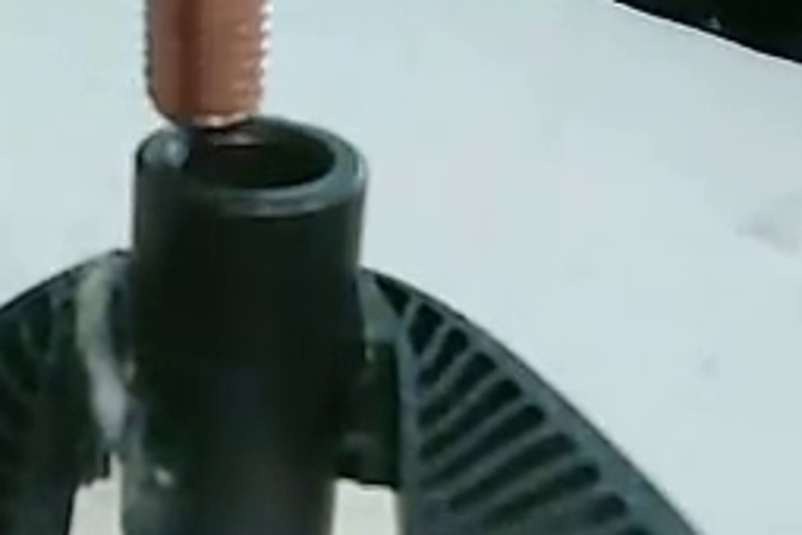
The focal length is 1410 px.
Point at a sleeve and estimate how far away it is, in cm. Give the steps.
Location: (240, 363)
Opposite edges: (86, 355), (366, 355)
Size in the image = 366 - 86 = 280 px
Physical size ≈ 2.4 cm
Depth = focal length * physical size / size in the image = 1410 * 2.4 / 280 = 12.1 cm
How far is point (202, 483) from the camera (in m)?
0.121
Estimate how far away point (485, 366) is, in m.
0.119
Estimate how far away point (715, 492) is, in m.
0.303
